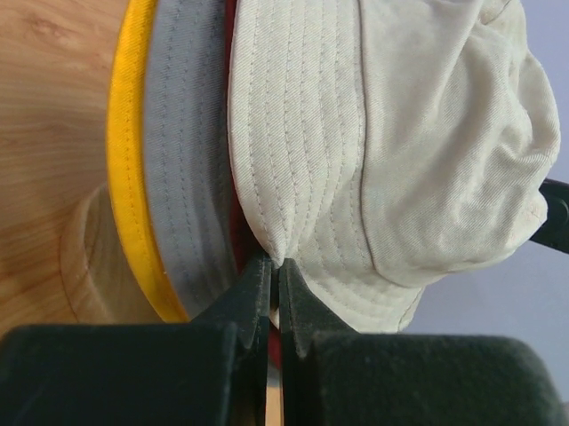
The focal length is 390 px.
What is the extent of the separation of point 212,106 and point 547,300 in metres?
0.765

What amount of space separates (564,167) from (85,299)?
2.330ft

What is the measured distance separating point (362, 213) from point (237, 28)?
7.9 centimetres

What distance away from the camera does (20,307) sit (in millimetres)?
188

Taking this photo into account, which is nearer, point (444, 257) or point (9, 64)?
point (444, 257)

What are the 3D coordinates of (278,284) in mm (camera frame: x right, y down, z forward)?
(-2, 21, 114)

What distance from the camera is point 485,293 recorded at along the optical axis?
711 mm

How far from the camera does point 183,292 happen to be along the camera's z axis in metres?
0.134

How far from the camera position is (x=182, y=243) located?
0.130 meters

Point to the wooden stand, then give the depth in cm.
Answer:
(93, 257), 21.5 cm

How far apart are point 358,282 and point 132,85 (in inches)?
4.54

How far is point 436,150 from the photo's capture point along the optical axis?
15.2cm

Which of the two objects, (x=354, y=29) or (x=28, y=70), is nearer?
(x=354, y=29)

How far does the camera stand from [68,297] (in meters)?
0.213

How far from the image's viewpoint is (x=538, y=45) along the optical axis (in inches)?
23.84

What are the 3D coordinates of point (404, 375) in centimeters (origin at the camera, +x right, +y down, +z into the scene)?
(1.0, 1.4, 3.2)

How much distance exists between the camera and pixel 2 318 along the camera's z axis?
0.179m

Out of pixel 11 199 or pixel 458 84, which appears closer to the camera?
pixel 458 84
